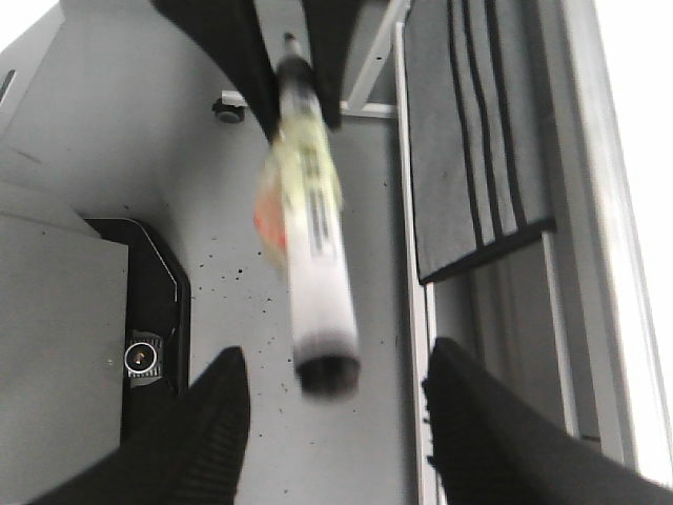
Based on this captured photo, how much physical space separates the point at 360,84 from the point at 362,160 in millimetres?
199

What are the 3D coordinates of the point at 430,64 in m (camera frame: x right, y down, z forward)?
(0.114, -0.224, 0.656)

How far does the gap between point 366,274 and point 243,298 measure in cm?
26.9

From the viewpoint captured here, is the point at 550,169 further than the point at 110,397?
No

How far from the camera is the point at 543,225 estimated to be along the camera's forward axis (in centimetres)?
42.2

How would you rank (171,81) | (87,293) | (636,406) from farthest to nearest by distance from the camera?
(171,81) > (87,293) > (636,406)

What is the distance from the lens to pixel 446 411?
0.336ft

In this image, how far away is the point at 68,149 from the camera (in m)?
1.08

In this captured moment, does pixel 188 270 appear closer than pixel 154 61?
Yes

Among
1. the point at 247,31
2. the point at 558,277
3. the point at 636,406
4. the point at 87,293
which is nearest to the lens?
the point at 247,31

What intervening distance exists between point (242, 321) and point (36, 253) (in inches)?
19.08

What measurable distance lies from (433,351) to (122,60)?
1.25 metres

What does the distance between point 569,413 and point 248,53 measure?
0.37 meters

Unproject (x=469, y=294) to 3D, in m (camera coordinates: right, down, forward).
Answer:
(0.287, 0.117, 1.150)

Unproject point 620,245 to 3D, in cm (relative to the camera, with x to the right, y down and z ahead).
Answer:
(16.1, 0.2, 29.9)

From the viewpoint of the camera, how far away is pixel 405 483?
3.400 ft

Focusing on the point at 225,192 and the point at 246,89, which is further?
the point at 225,192

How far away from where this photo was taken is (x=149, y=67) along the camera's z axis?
3.847 feet

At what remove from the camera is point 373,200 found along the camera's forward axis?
1.17 m

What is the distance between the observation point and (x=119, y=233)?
911mm

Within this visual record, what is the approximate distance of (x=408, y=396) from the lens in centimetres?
107.9

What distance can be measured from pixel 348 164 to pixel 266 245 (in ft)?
3.40

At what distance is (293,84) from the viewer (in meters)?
0.16
